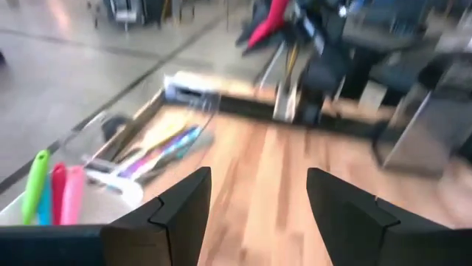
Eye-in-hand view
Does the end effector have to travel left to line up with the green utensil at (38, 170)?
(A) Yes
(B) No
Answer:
A
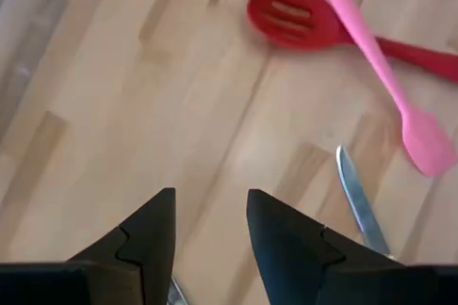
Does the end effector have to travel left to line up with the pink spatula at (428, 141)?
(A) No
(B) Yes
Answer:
A
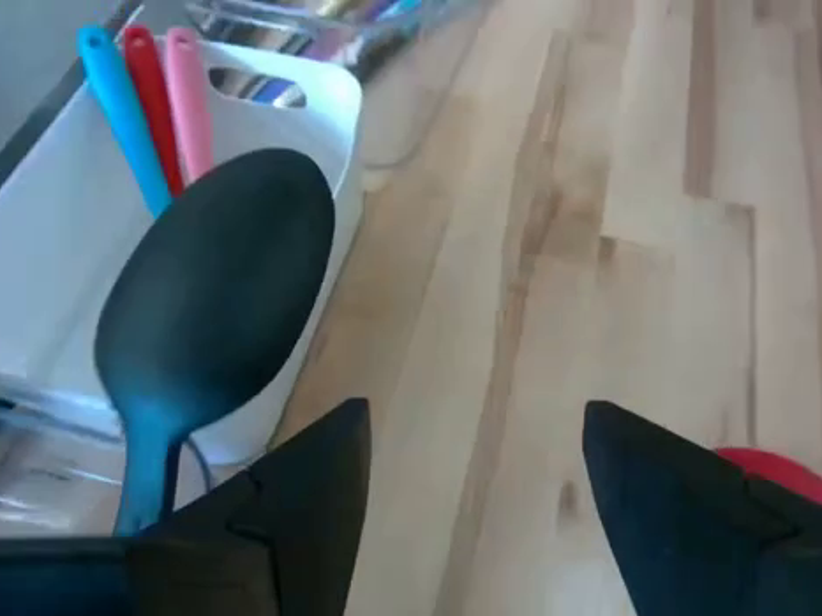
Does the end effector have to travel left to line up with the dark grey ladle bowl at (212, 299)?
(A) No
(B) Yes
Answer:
B
